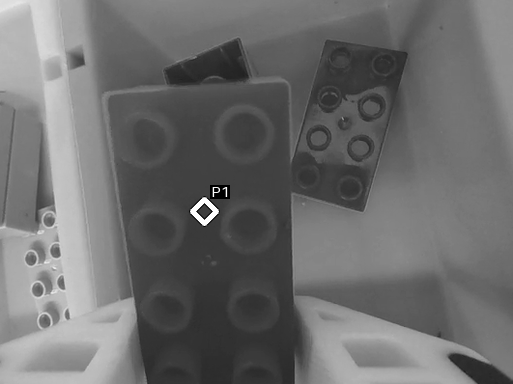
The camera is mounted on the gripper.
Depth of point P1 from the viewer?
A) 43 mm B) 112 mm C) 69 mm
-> C) 69 mm
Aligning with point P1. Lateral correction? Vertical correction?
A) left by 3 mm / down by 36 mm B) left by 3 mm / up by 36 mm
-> B) left by 3 mm / up by 36 mm
